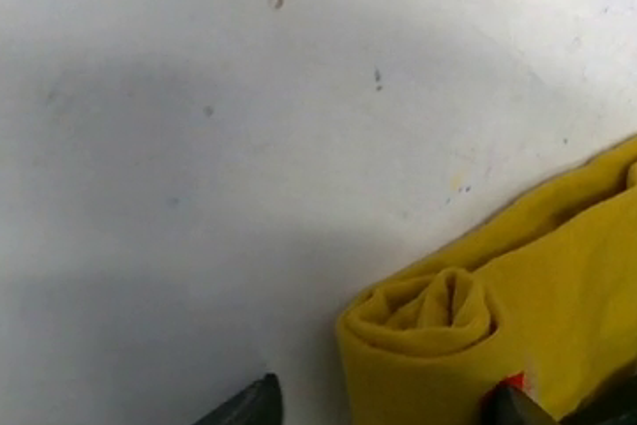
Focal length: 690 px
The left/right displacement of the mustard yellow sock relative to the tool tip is 1.9 in right.
